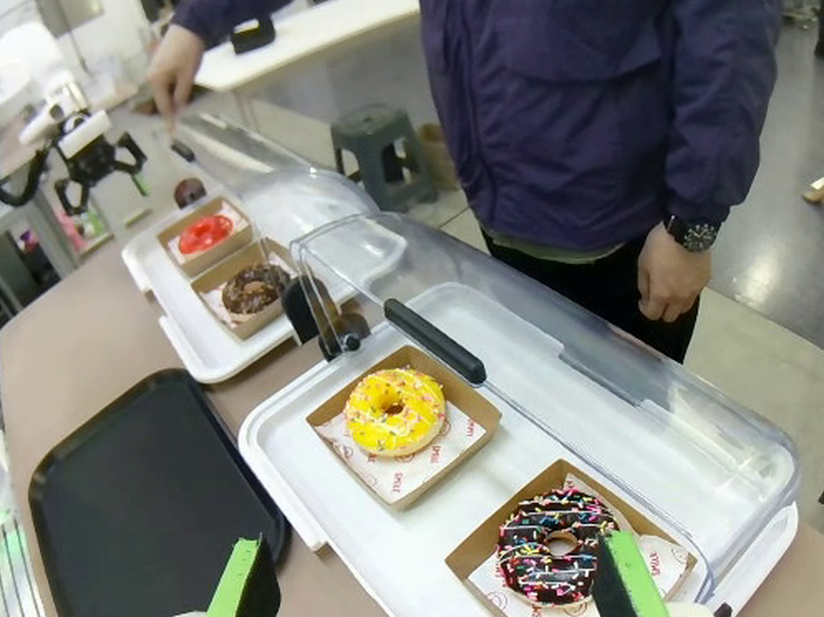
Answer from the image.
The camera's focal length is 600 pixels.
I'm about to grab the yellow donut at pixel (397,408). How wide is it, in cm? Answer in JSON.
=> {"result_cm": 9.3}
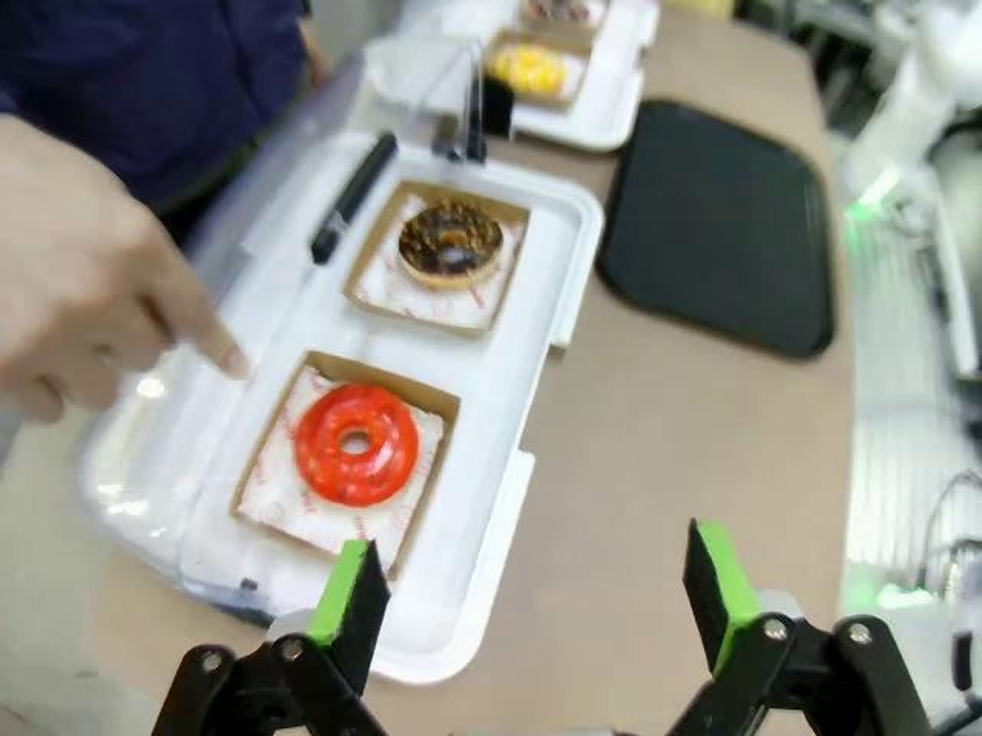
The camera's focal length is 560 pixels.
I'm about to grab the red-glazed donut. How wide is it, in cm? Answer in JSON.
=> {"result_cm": 8.8}
